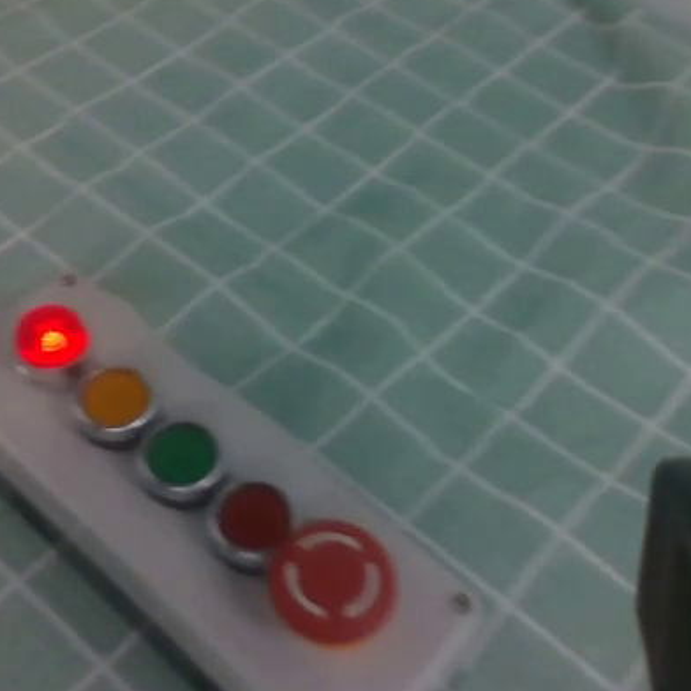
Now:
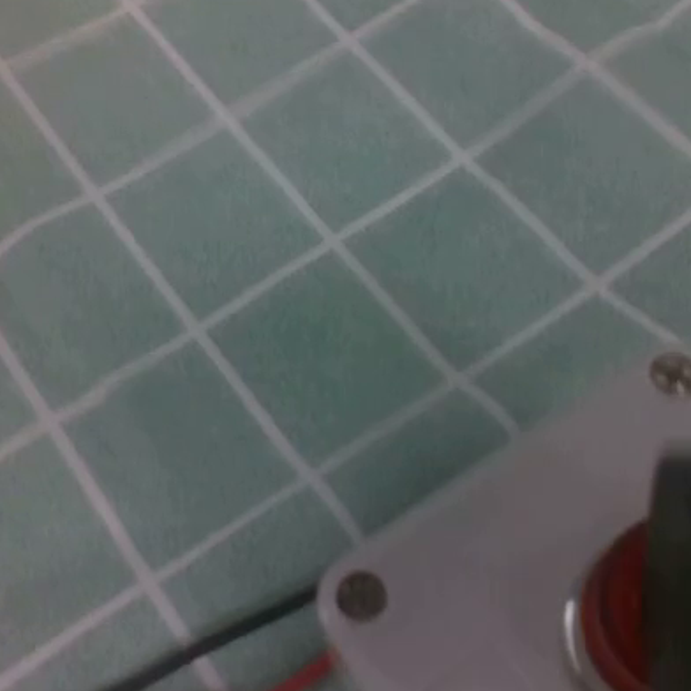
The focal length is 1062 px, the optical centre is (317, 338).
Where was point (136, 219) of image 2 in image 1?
out of view
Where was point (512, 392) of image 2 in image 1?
hidden
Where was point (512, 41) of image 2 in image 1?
[53, 165]
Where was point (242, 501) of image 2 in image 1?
out of view
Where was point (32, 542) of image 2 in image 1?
out of view
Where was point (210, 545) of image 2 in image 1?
out of view
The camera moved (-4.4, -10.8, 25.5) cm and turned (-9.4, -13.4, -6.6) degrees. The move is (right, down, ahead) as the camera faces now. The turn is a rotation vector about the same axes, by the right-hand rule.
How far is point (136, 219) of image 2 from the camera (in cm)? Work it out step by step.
Same point in image 1: out of view, so can't triangulate
Depth by eye ≈ 27.6 cm
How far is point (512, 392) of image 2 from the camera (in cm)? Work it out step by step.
Same point in image 1: hidden, so can't triangulate
Depth by eye ≈ 24.3 cm
